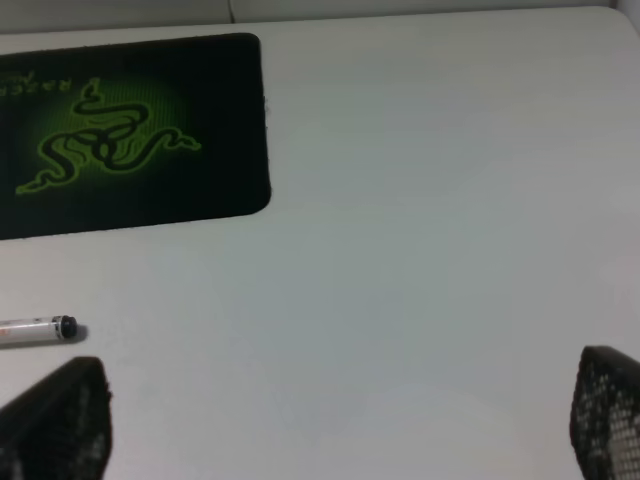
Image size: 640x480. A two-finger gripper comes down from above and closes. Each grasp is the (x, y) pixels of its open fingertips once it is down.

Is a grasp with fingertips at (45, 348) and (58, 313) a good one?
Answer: Yes

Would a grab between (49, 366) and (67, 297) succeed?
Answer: Yes

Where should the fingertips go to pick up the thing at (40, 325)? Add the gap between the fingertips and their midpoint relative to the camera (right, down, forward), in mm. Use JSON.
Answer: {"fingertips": [[37, 353], [52, 308]], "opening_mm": 35, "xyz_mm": [-190, 62, 421]}

